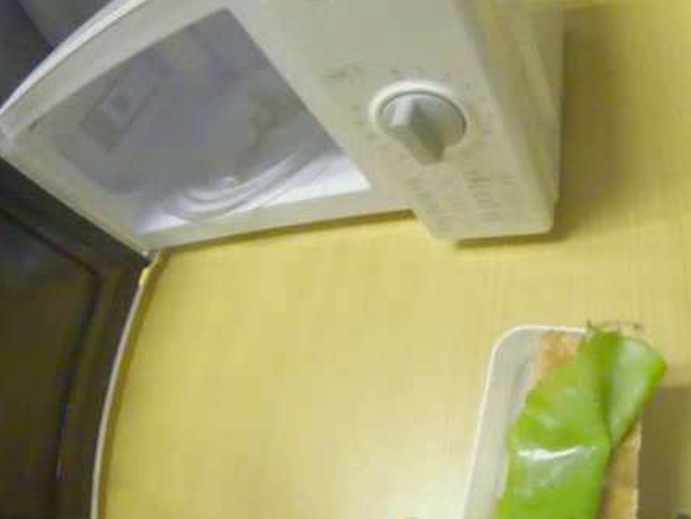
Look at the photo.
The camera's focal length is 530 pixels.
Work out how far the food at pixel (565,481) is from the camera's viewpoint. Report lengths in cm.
~11.6 centimeters.
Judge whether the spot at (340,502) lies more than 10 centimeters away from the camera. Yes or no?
Yes.
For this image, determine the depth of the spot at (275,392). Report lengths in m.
~0.357 meters.
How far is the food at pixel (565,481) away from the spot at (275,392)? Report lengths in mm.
~268 millimeters.
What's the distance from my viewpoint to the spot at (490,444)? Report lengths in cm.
~22.1 centimeters.
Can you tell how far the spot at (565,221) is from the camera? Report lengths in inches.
~12.1 inches.
